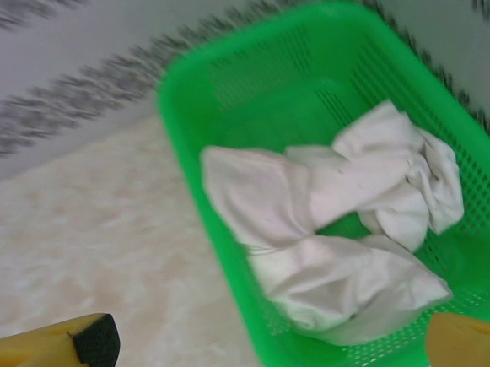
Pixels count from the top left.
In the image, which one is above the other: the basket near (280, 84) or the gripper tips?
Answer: the basket near (280, 84)
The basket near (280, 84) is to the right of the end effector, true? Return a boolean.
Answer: true
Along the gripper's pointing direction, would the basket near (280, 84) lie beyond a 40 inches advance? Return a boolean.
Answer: false
